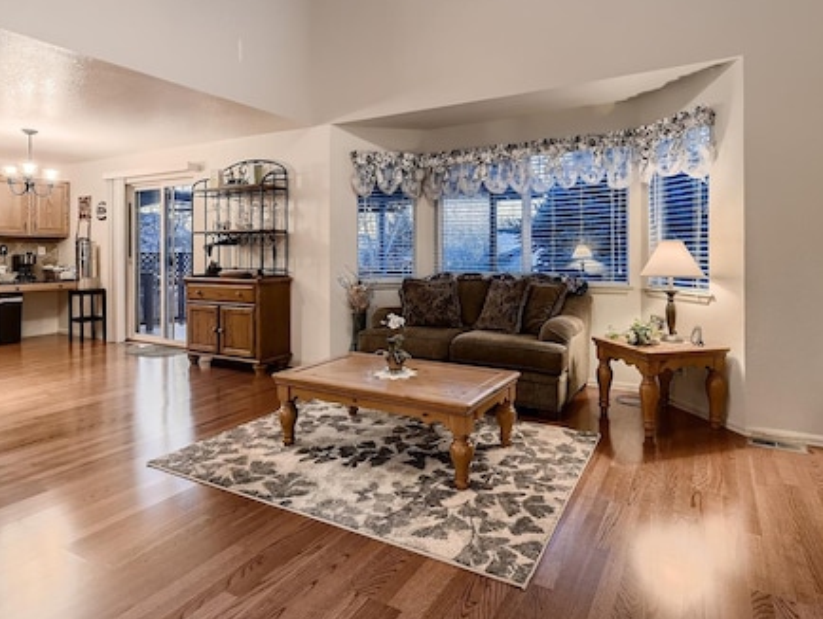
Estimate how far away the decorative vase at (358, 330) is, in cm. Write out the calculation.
Opposite edges: (359, 311), (358, 350)
Actual size ≈ 38.2 cm
Size in the image = √((359 − 358)² + (350 − 311)²) = 39 px
Focal length ≈ 510 px
Distance = focal length × actual size ÷ size in the image = 510 × 38.2 ÷ 39 = 499.5 cm
